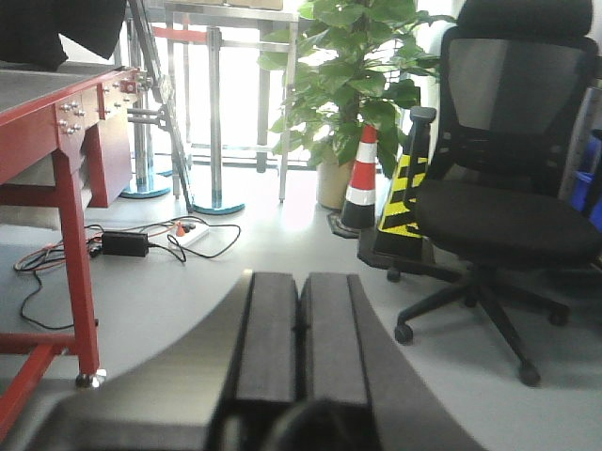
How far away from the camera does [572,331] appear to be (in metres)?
1.564

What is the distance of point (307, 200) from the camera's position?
2523 millimetres

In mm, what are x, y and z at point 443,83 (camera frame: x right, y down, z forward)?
(523, -413, 1606)

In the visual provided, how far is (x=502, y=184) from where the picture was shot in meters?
1.625

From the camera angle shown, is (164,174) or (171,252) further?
(164,174)

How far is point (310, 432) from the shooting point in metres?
0.070

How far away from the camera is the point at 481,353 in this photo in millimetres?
1426

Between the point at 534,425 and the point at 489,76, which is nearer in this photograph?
the point at 534,425

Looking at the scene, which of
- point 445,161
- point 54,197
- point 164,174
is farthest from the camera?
point 164,174

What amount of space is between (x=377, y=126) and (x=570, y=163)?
714 mm

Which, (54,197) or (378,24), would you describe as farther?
(378,24)

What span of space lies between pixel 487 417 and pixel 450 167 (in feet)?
2.690

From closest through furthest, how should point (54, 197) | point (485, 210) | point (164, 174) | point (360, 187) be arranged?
point (54, 197) → point (485, 210) → point (360, 187) → point (164, 174)

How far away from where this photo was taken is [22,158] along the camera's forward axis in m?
0.778

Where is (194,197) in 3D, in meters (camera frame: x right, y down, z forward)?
(-0.491, -0.025, 2.335)

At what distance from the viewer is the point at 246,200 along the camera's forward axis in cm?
247.2

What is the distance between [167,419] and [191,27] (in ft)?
7.555

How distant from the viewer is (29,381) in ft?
3.439

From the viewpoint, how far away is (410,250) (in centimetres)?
187.3

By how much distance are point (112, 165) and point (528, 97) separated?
1.316 metres

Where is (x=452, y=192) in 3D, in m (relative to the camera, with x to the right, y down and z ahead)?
(0.513, -0.034, 1.479)

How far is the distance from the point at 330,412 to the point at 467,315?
1695mm

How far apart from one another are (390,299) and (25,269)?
1332 mm
